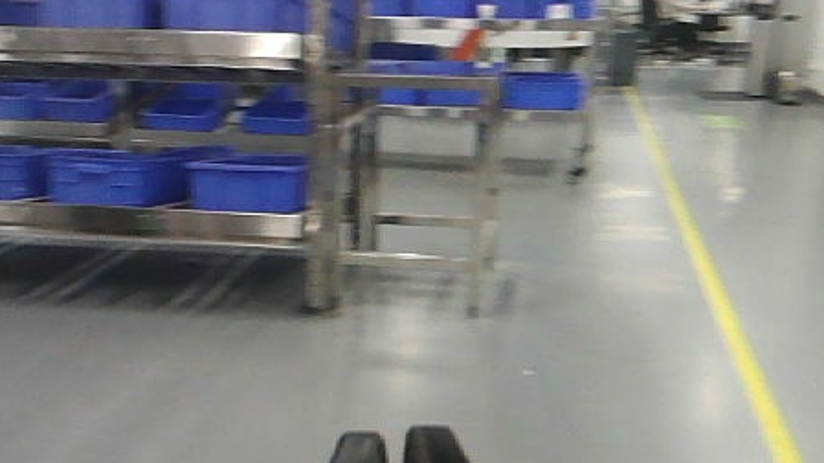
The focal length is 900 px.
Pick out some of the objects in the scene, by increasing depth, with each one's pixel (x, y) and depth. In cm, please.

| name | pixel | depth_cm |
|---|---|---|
| blue plastic bin | [237, 182] | 289.0 |
| blue plastic bin | [83, 177] | 298.6 |

